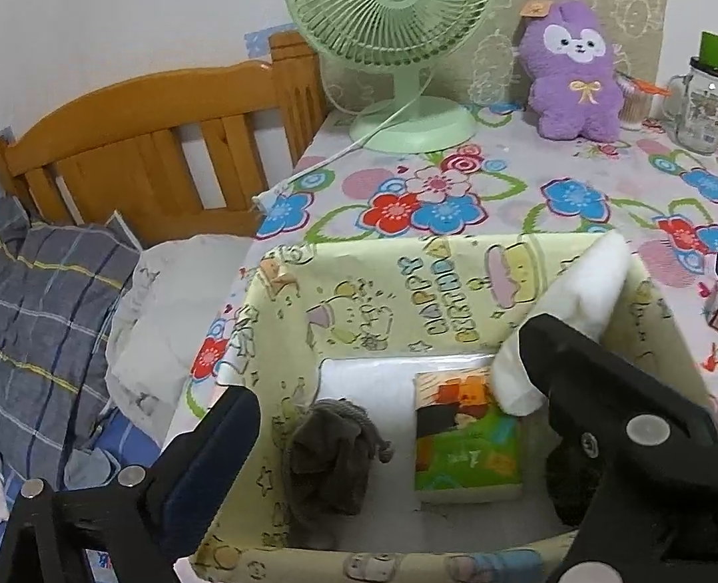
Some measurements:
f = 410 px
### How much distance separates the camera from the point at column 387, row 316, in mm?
229 millimetres.

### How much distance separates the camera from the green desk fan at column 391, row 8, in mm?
323 millimetres.

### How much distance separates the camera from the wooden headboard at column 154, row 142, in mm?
684 millimetres.

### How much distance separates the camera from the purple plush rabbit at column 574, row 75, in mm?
422 millimetres.

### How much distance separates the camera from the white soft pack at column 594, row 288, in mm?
148 millimetres.

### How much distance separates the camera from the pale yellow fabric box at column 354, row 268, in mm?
210 millimetres.

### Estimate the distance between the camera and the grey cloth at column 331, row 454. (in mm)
168 millimetres.

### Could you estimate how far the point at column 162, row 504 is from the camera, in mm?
68 millimetres.

